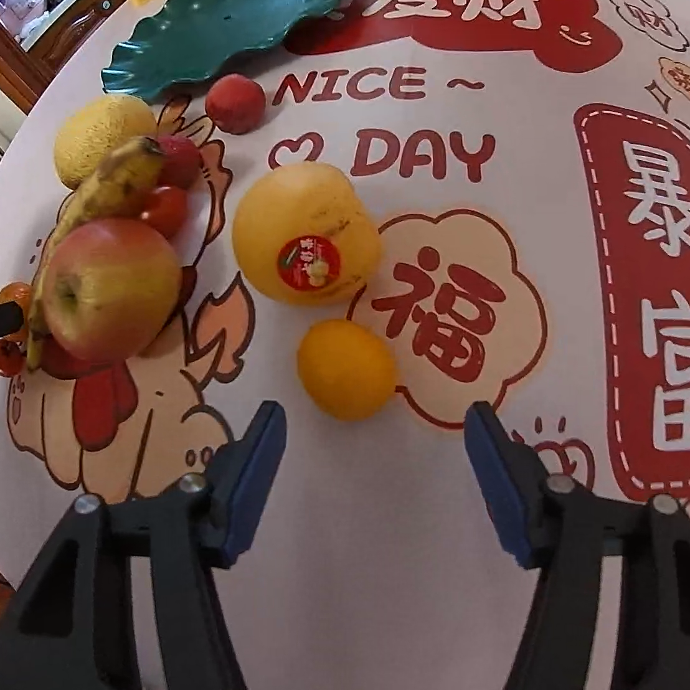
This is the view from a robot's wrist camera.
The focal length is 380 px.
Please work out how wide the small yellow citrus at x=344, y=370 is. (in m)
0.036 m
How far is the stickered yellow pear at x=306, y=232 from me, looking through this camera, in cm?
11.5 cm
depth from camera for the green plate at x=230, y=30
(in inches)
9.3 in
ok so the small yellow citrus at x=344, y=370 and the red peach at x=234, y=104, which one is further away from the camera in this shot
The red peach
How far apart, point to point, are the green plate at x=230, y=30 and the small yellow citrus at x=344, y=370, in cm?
29.8 cm
